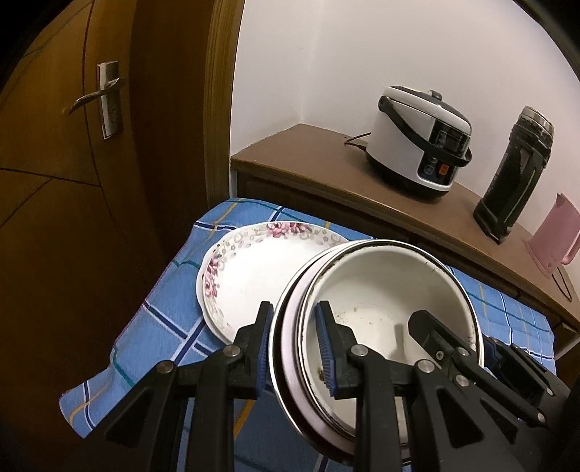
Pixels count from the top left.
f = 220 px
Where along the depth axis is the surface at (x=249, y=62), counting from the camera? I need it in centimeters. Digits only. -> 27.8
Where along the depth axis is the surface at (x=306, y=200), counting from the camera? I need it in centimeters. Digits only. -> 39.1
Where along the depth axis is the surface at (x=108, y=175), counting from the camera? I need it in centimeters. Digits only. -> 31.3
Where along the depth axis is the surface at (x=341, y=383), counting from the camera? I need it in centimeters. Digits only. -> 6.5
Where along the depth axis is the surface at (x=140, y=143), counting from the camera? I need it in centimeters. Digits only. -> 33.4
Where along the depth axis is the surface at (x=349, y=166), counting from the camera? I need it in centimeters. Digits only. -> 43.4
